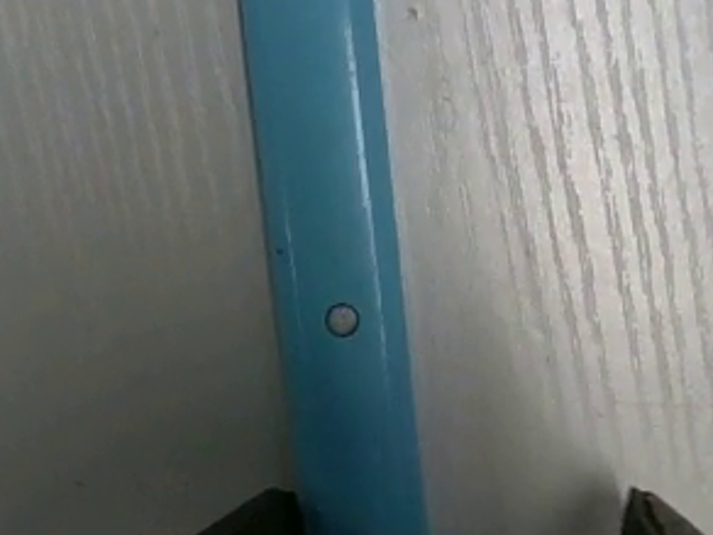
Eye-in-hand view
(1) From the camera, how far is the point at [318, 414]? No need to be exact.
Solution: 6 inches
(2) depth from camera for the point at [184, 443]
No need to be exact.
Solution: 6 inches
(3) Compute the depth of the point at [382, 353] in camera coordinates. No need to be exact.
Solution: 6 inches
